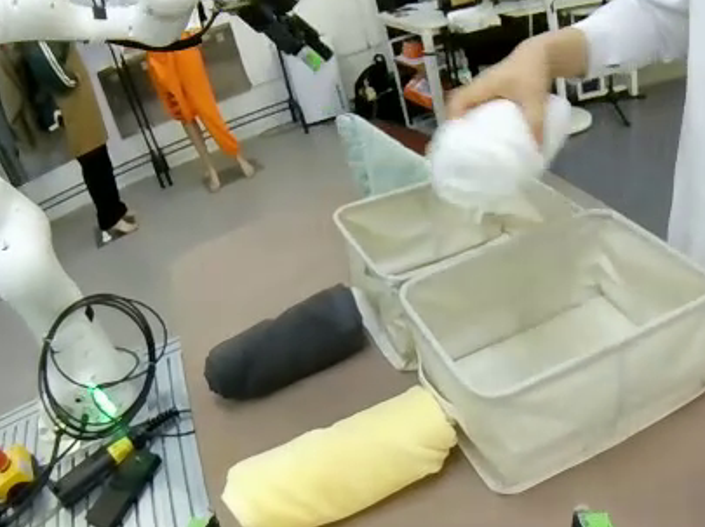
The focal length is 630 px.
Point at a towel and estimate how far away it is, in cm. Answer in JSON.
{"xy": [331, 472], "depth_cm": 59.3}
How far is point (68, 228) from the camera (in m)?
3.76
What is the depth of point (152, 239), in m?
3.25
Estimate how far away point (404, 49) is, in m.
3.31
